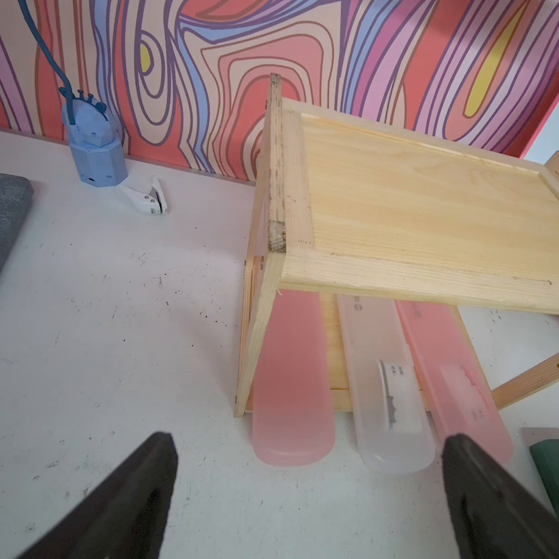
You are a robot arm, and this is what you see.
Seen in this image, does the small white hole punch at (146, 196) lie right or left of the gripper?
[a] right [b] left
[b] left
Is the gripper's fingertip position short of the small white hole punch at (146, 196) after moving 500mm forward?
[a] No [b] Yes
[a] No
